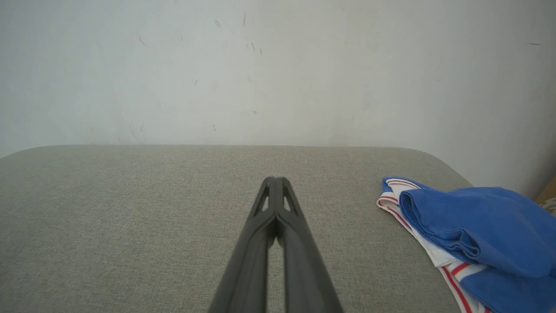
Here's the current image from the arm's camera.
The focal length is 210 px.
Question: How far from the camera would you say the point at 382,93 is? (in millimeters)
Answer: Somewhere near 548 millimeters.

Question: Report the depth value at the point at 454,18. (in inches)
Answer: Around 17.9 inches.

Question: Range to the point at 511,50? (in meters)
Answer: The depth is 0.475 meters.

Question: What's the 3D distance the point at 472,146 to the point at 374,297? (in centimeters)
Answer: Just about 64.1 centimeters.

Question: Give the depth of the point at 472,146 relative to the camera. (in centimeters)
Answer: I'd say 60.2 centimeters.

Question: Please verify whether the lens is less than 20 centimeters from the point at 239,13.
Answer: No

